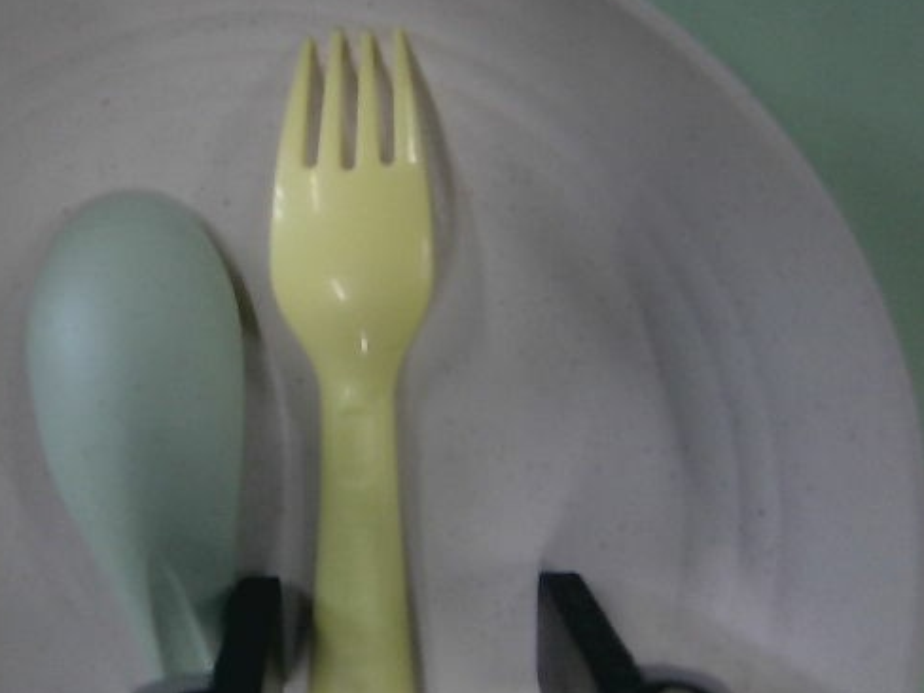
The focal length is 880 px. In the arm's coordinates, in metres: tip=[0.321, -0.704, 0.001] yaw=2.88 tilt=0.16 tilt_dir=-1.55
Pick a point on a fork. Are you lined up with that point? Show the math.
Fork: pixel (351, 233)
Going straight down, the gripper lands at: (406, 628)
Error right in the picture: about -0.007 m
Error up in the picture: about 0.069 m
Picture right, in the arm's axes = (cos(yaw), sin(yaw)) = (cos(2.88), sin(2.88)) = (-0.966, 0.259)
Picture up, in the arm's axes = (-sin(yaw), cos(yaw)) = (-0.259, -0.966)
Move = error right * picture right + error up * picture up = -0.007 * (-0.966, 0.259) + 0.069 * (-0.259, -0.966) = (-0.011, -0.068) m
Target = tip + move = (0.321, -0.704) + (-0.011, -0.068) = (0.310, -0.772) m
Length of the move = sqrt((-0.011)^2 + (-0.068)^2) = 0.069 m
Lined up (within 0.02 m)? 0.069 >= 0.02, so no
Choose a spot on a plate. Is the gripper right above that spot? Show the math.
Plate: pixel (654, 398)
Going straight down, the gripper lands at: (406, 628)
Error right in the picture: about 0.045 m
Error up in the picture: about 0.041 m
Picture right, in the arm's axes = (cos(yaw), sin(yaw)) = (cos(2.88), sin(2.88)) = (-0.966, 0.259)
Picture up, in the arm's axes = (-sin(yaw), cos(yaw)) = (-0.259, -0.966)
Move = error right * picture right + error up * picture up = 0.045 * (-0.966, 0.259) + 0.041 * (-0.259, -0.966) = (-0.054, -0.028) m
Target = tip + move = (0.321, -0.704) + (-0.054, -0.028) = (0.267, -0.732) m
Length of the move = sqrt((-0.054)^2 + (-0.028)^2) = 0.061 m
Lined up (within 0.02 m)? 0.061 >= 0.02, so no
